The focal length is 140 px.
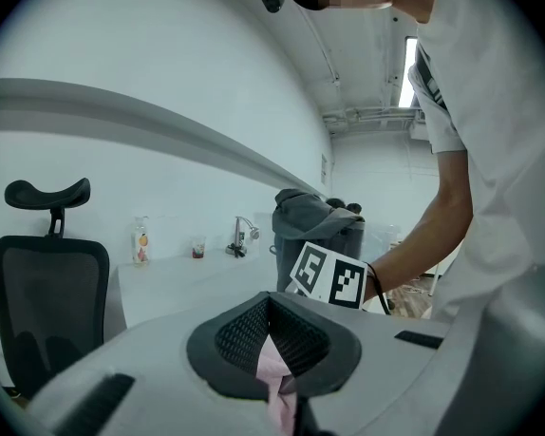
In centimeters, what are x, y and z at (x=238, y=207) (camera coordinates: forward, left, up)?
(110.5, 26.3, 8.3)

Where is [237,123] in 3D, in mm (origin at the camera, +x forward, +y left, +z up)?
(818, 216, 603)

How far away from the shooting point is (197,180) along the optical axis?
793 millimetres

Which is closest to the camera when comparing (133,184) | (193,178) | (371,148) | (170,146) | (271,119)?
(133,184)

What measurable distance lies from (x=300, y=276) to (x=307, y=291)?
0.026m

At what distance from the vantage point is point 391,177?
2441mm

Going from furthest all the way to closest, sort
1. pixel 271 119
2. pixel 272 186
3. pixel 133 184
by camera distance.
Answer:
1. pixel 272 186
2. pixel 271 119
3. pixel 133 184

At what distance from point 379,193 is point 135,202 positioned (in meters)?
3.540

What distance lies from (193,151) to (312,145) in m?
1.786

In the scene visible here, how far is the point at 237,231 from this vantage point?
3.122 feet

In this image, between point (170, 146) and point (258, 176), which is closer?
point (170, 146)

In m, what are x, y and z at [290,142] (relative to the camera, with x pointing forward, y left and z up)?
(1.412, -0.187, 0.795)

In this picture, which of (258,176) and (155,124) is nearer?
(155,124)

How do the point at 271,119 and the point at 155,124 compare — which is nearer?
the point at 155,124

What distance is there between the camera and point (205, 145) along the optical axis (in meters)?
0.807

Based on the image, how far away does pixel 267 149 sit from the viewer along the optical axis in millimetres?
1093

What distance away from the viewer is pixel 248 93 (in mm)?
858

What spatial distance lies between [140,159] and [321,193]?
8.266 ft

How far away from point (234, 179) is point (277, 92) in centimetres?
100.2

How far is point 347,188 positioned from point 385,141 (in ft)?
4.494

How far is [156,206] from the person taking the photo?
610 mm

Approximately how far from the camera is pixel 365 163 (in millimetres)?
2721

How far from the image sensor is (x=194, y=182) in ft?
2.558
